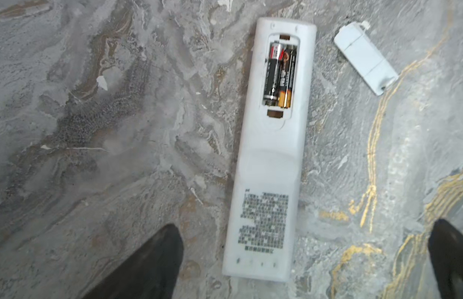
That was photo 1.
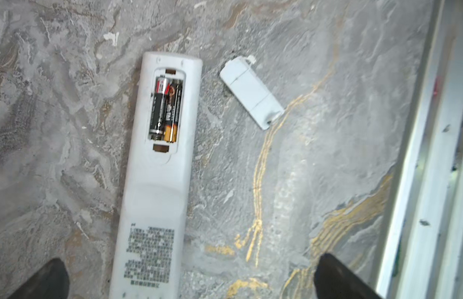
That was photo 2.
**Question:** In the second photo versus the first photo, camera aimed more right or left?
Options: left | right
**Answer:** right

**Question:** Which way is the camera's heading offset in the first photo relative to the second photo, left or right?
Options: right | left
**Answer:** left

